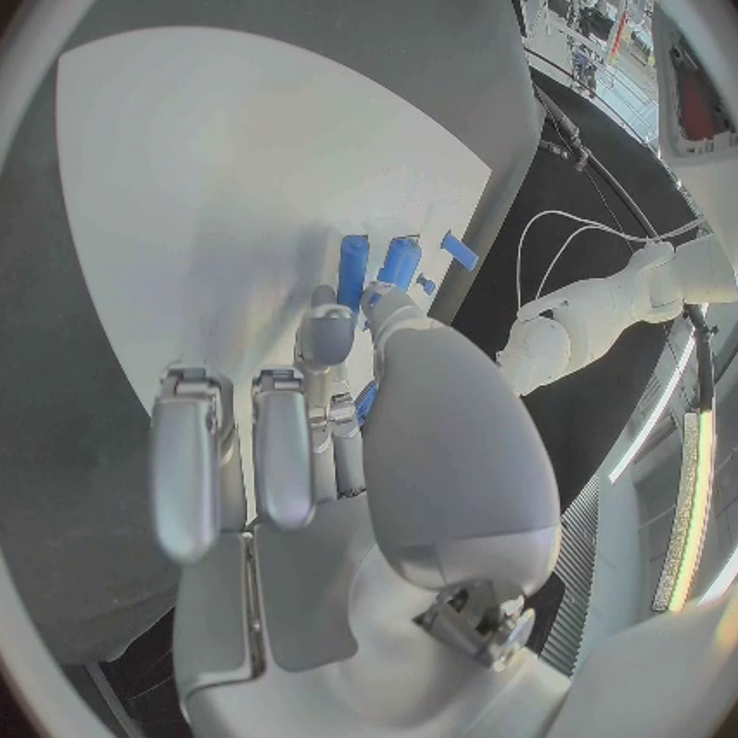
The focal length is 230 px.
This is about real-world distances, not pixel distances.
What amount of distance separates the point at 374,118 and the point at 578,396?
1111 mm

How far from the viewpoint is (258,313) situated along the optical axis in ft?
0.377

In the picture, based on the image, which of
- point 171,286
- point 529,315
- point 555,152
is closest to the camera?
point 171,286

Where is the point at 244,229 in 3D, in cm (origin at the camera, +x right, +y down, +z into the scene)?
(-5.2, -4.6, 8.2)

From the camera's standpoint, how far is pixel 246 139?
61 millimetres

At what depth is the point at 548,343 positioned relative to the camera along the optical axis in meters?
0.295

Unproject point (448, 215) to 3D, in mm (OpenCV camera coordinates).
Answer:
(87, -135, 224)

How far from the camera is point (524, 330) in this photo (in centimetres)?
32.6

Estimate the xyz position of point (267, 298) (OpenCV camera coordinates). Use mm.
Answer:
(-54, -30, 114)

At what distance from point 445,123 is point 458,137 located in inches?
1.30

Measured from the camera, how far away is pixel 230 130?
0.055 m

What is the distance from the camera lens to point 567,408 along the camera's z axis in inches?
30.66

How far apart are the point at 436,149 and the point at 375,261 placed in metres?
0.089

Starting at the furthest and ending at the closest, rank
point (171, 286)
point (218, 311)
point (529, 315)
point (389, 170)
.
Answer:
point (529, 315) → point (389, 170) → point (218, 311) → point (171, 286)

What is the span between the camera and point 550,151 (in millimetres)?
431

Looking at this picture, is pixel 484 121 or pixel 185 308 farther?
pixel 484 121

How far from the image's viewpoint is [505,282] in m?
0.650

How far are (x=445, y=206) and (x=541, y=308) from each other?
24.5 cm

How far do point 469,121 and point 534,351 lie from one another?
28.2cm

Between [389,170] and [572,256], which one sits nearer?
[389,170]

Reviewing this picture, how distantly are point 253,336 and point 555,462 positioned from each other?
4.063 ft

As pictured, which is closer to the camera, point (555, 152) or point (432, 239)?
point (432, 239)

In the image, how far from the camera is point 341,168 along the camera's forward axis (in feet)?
0.329
